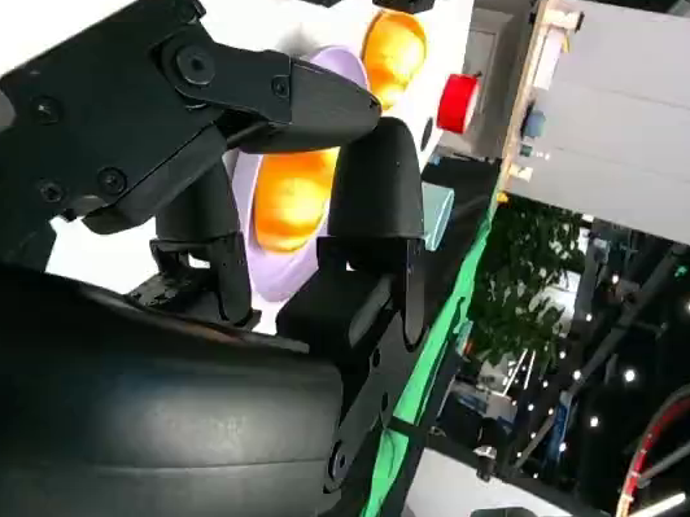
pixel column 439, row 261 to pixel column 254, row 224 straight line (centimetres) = 75.2
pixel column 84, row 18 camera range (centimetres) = 18.8
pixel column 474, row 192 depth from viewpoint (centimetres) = 119.9
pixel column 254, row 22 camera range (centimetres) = 28.3
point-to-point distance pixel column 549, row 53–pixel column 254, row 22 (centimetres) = 198.1
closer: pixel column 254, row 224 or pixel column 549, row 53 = pixel column 254, row 224
